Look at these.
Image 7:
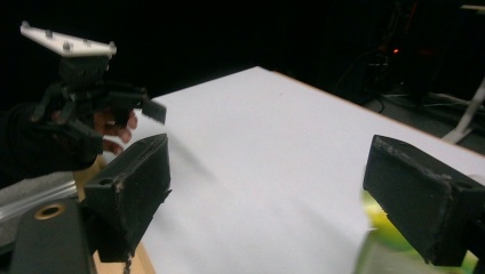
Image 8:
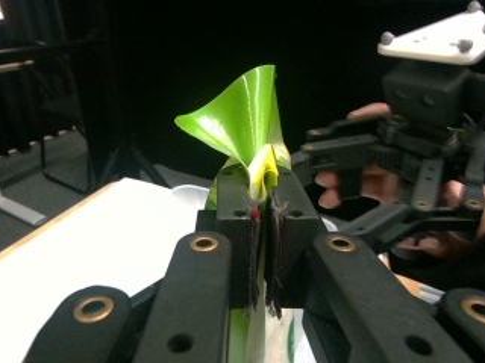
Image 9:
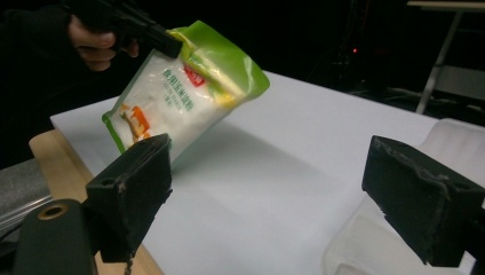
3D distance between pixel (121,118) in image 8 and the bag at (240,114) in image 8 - 128.4 cm
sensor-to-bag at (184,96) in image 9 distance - 30.5 cm
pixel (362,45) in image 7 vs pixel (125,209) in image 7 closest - Pixel (125,209) in image 7
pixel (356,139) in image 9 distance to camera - 41.0 cm
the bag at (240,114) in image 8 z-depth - 12.5 cm
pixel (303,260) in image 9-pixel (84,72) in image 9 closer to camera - Pixel (303,260) in image 9
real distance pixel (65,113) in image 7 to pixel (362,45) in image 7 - 166.8 cm
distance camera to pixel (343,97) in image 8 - 97.8 cm
